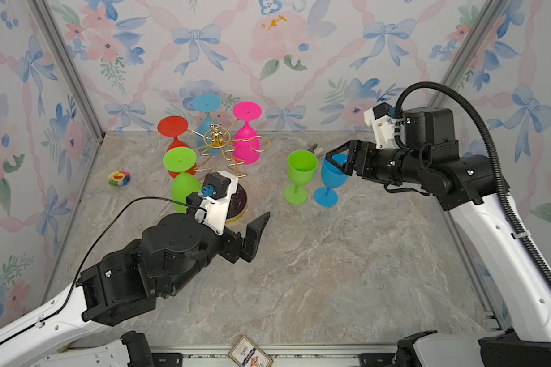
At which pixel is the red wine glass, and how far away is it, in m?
(174, 126), 0.827 m
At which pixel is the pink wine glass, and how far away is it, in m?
(246, 140), 0.813 m
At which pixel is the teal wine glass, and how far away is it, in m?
(206, 104), 0.881 m
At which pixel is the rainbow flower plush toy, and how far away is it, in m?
(117, 177), 1.085 m
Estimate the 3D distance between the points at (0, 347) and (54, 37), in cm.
82.6
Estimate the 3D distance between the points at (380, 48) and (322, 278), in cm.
70.0
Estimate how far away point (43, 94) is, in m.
0.923
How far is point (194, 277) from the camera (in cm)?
43.6
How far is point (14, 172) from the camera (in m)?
0.793
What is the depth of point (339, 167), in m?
0.636
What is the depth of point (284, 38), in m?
0.986
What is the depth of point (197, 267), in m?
0.427
